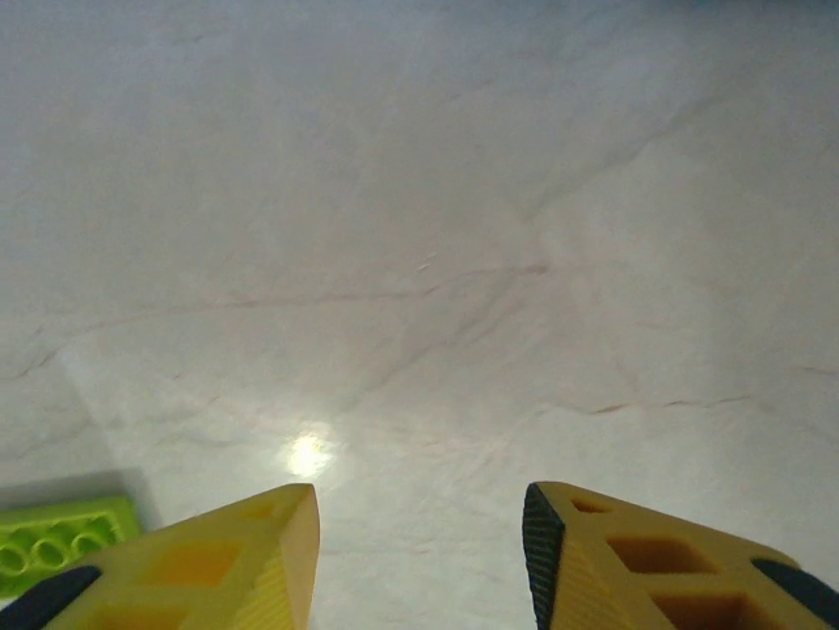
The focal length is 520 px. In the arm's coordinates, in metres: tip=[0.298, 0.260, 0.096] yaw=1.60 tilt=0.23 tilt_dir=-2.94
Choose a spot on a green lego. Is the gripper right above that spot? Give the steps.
Green lego: pixel (45, 538)
Where the gripper would land: (430, 365)
Gap right in the picture: about -0.142 m
Gap up in the picture: about -0.064 m
Picture right, in the arm's axes = (cos(yaw), sin(yaw)) = (cos(1.60), sin(1.60)) = (-0.029, 1.000)
Picture up, in the arm's axes = (-sin(yaw), cos(yaw)) = (-1.000, -0.029)
Move = gap right * picture right + gap up * picture up = -0.142 * (-0.029, 1.000) + (-0.064) * (-1.000, -0.029) = (0.068, -0.140) m
Goal = tip + move = (0.298, 0.260) + (0.068, -0.140) = (0.366, 0.120) m
Length of the move = sqrt(0.068^2 + (-0.140)^2) = 0.156 m
Lined up (within 0.02 m)? 0.156 >= 0.02, so no
